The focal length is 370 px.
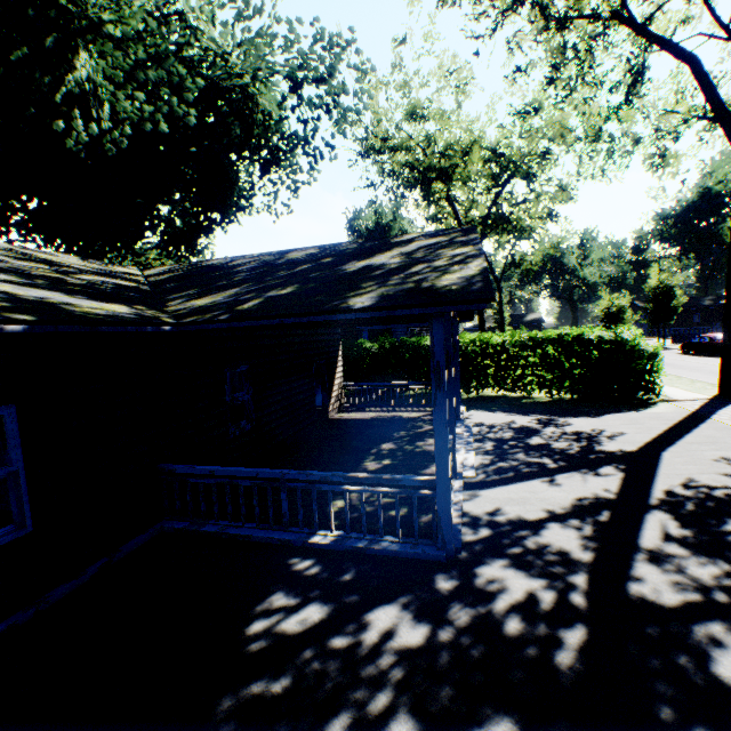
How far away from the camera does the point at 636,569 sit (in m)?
4.78

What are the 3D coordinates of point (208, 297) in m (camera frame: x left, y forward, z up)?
(2.76, 6.43, 1.19)

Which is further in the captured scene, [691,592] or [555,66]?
[555,66]

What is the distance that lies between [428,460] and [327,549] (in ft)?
13.0

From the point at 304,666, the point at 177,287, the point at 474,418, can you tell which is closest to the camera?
the point at 304,666

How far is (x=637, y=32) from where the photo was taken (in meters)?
14.8

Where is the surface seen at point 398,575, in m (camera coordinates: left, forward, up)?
(-0.44, 4.95, -2.84)

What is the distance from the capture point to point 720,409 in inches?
487

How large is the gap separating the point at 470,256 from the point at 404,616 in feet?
17.3

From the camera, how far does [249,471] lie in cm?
590

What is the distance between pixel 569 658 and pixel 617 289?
298 feet

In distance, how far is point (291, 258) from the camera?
9.09 m

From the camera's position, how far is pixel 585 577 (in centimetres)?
469

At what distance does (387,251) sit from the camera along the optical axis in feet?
25.7

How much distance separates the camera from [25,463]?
14.8 ft

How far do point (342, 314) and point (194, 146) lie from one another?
52.0 ft

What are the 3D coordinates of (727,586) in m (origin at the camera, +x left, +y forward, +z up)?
(-4.34, 4.39, -2.65)

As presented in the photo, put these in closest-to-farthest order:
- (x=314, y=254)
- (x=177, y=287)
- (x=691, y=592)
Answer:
(x=691, y=592)
(x=177, y=287)
(x=314, y=254)

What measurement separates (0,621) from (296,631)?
344cm

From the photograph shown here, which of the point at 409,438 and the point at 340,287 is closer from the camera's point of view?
the point at 340,287

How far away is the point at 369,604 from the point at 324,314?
3.61 m

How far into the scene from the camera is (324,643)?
3.91 metres

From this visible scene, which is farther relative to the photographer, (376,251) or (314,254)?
(314,254)
